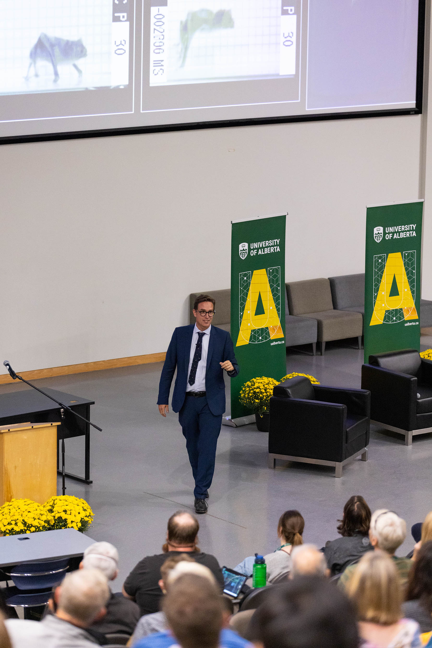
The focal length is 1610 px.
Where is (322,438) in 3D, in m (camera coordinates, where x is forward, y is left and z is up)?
(14.03, -0.93, -1.00)

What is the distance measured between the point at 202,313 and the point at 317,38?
11.0 meters

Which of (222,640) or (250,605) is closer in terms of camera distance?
(222,640)

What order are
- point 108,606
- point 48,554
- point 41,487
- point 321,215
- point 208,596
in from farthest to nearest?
point 321,215 → point 41,487 → point 48,554 → point 108,606 → point 208,596

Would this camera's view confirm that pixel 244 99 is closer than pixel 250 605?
No

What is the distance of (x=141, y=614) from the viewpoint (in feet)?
23.9

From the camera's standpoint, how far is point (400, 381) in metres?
15.6

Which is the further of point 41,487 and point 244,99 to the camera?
point 244,99

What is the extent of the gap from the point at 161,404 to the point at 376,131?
40.4ft

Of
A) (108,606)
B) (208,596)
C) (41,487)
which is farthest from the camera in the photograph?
(41,487)

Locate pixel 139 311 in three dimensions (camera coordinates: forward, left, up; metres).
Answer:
(21.46, 1.02, 0.17)

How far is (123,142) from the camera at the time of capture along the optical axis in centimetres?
2054

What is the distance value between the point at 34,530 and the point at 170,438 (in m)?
5.67

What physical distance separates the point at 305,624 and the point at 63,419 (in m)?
9.37

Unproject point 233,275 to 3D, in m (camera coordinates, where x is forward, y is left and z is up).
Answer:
(16.72, -0.19, 0.50)

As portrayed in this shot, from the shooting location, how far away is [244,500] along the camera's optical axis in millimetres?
13072

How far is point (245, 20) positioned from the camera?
21.4 metres

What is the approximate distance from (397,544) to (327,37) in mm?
16183

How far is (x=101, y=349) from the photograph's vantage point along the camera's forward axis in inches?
828

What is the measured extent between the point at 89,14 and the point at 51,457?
8639 mm

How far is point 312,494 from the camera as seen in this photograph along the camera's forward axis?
43.3 feet

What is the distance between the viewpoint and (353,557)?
8.35 meters

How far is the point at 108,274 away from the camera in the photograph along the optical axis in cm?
2079
